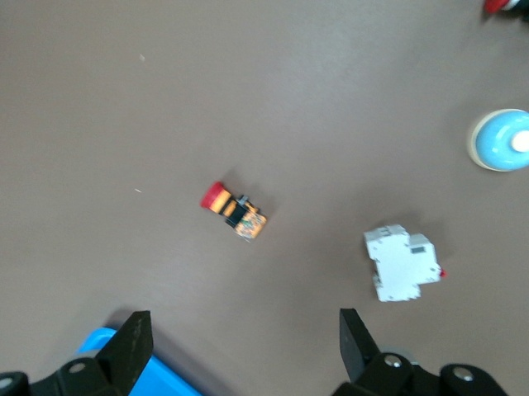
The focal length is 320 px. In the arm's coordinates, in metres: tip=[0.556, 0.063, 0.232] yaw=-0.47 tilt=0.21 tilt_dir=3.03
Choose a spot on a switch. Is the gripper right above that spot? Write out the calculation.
Switch: at (235, 211)
Where the gripper would land: (293, 211)
Offset right in the image ≈ -0.066 m
Offset up in the image ≈ 0.004 m
Image right, in the arm's axes = (cos(yaw), sin(yaw)) = (cos(-0.47), sin(-0.47)) = (0.892, -0.453)
Image up, in the arm's axes = (-sin(yaw), cos(yaw)) = (0.453, 0.892)
Move = offset right × image right + offset up × image up = -0.066 × (0.892, -0.453) + 0.004 × (0.453, 0.892) = (-0.057, 0.033) m
New position = tip + move = (0.556, 0.063) + (-0.057, 0.033) = (0.499, 0.096) m
Distance to move = √((-0.057)² + 0.033²) = 0.066 m
Lined up (within 0.02 m)? 0.066 ≥ 0.02, so no
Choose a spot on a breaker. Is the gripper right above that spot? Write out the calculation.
Breaker: at (402, 263)
Where the gripper would land: (293, 211)
Offset right in the image ≈ 0.123 m
Offset up in the image ≈ -0.048 m
Image right, in the arm's axes = (cos(yaw), sin(yaw)) = (cos(-0.47), sin(-0.47)) = (0.892, -0.453)
Image up, in the arm's axes = (-sin(yaw), cos(yaw)) = (0.453, 0.892)
Move = offset right × image right + offset up × image up = 0.123 × (0.892, -0.453) + (-0.048) × (0.453, 0.892) = (0.088, -0.099) m
New position = tip + move = (0.556, 0.063) + (0.088, -0.099) = (0.644, -0.036) m
Distance to move = √(0.088² + (-0.099)²) = 0.132 m
Lined up (within 0.02 m)? 0.132 ≥ 0.02, so no
